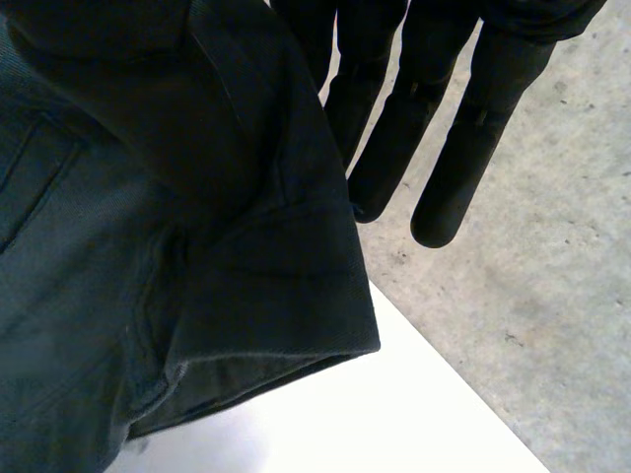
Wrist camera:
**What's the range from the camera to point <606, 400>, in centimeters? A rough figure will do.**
approximately 54 cm

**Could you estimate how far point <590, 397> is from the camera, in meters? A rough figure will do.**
approximately 0.55 m

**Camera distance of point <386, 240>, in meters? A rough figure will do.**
approximately 0.68 m

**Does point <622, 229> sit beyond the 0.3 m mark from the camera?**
yes

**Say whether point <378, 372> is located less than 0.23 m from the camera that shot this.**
no

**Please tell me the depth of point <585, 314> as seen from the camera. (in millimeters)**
approximately 537 mm

